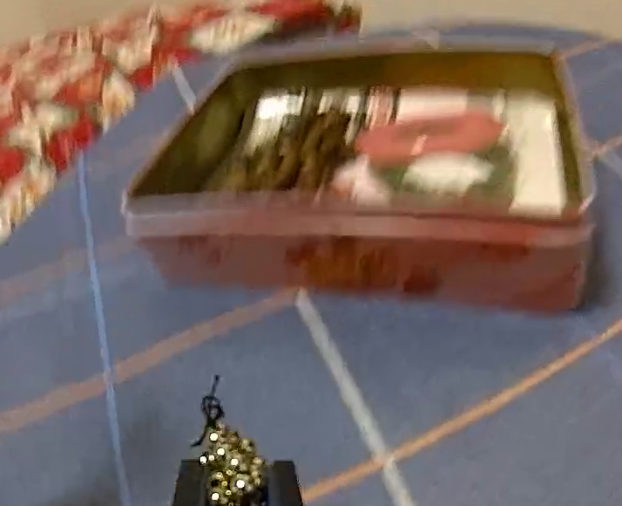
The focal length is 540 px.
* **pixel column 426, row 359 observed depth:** 7.5 inches.
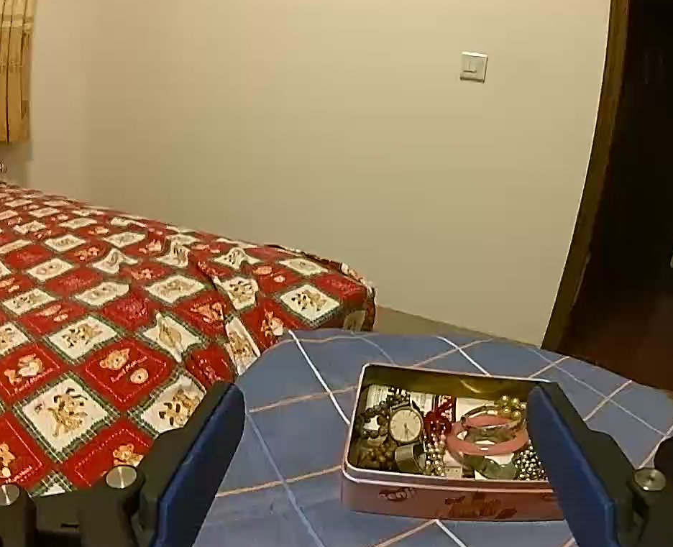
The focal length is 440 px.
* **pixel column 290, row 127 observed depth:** 64.4 inches.
